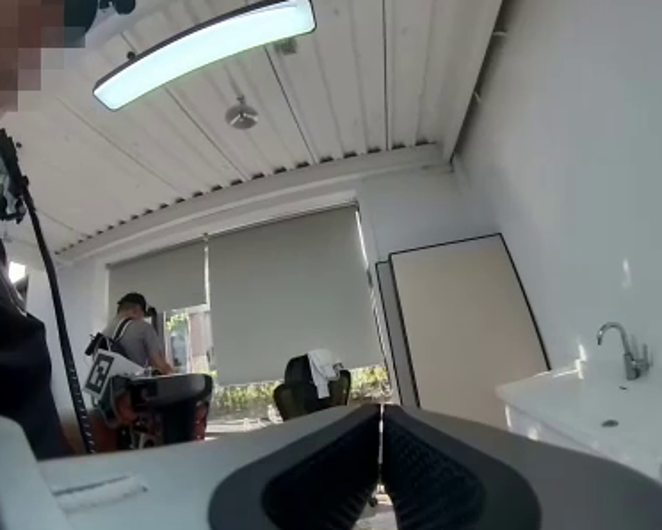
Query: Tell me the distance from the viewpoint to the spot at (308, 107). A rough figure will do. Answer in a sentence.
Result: Along the camera's viewing axis, the spot at (308, 107) is 2.0 m out.
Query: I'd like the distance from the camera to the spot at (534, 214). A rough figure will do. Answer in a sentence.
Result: The spot at (534, 214) sits 1.3 m from the camera.
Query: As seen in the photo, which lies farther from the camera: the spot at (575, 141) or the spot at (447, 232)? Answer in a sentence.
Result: Between the spot at (575, 141) and the spot at (447, 232), the more distant from the lens is the spot at (447, 232).
